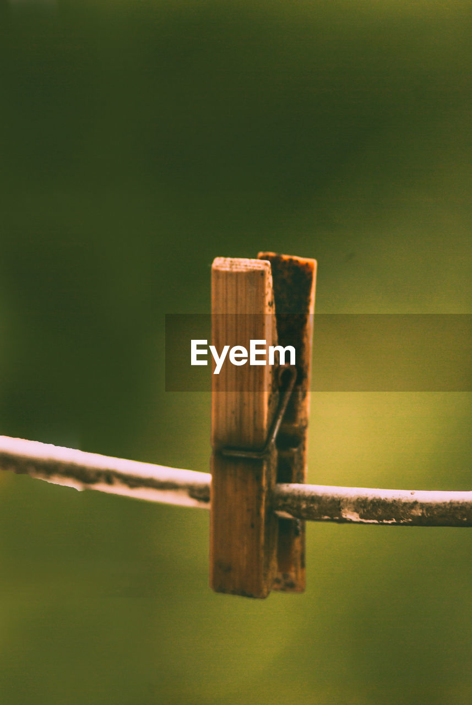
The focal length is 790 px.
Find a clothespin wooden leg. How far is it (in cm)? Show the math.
Position in the image: (297, 410)
Endpoints: (292, 591), (294, 258)
Apparent span = √((294 − 292)² + (591 − 258)²) = 333 px
True span ≈ 7.2 cm
Depth = focal length × true span / apparent span = 790 × 7.2 / 333 = 17.1 cm
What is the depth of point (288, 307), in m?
0.168
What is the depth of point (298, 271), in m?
0.166
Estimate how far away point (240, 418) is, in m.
0.157
